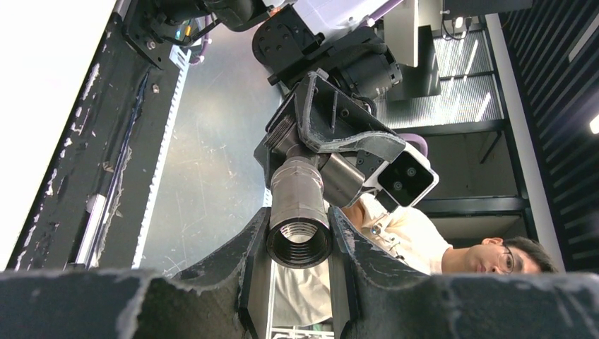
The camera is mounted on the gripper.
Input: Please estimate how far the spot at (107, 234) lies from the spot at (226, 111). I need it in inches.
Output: 12.8 in.
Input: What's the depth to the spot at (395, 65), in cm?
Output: 30.3 cm.
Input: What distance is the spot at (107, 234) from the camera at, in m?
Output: 0.320 m.
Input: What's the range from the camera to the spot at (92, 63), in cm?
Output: 32.0 cm.
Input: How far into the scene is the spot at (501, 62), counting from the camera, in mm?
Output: 3964 mm.
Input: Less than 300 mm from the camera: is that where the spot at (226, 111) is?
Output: Nope.
